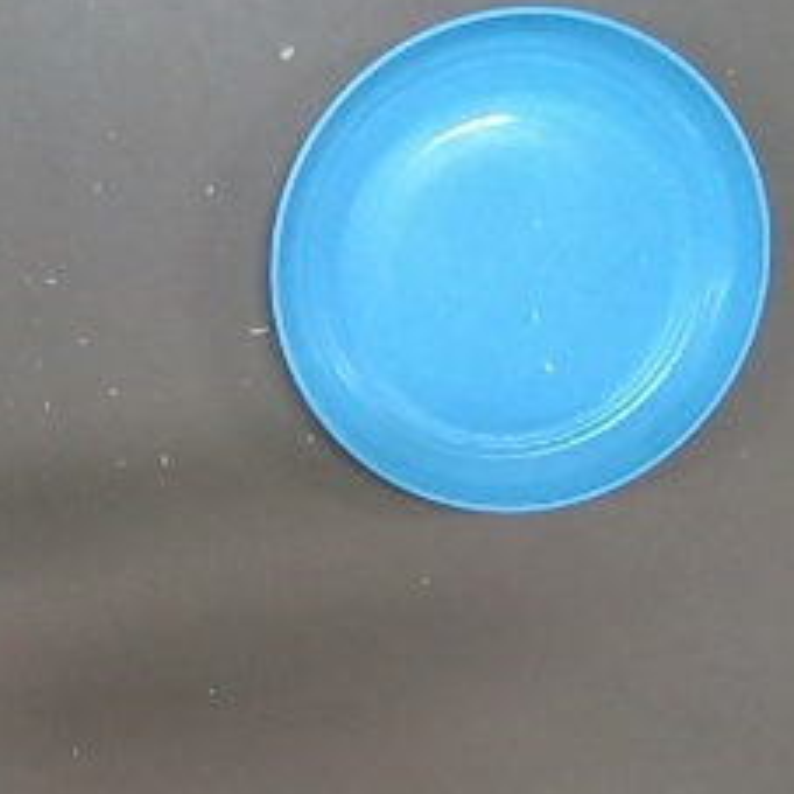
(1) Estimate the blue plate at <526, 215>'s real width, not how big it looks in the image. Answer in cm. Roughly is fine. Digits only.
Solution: 20
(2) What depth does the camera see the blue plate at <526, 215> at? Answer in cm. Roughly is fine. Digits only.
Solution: 55
